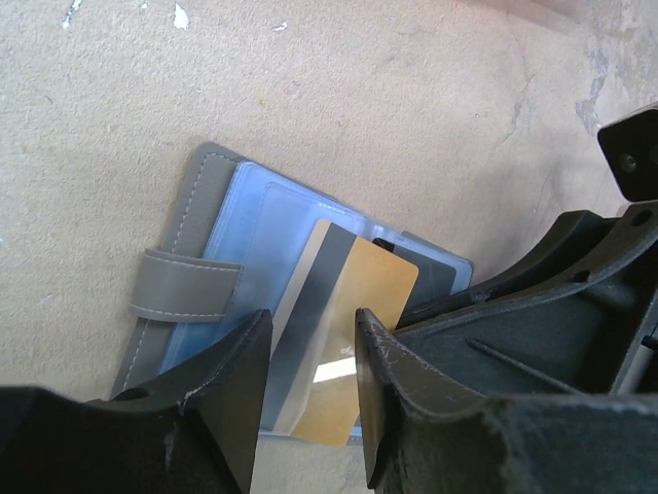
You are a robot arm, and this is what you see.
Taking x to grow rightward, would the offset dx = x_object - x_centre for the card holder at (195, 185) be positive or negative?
Negative
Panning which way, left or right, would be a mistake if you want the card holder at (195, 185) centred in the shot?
Right
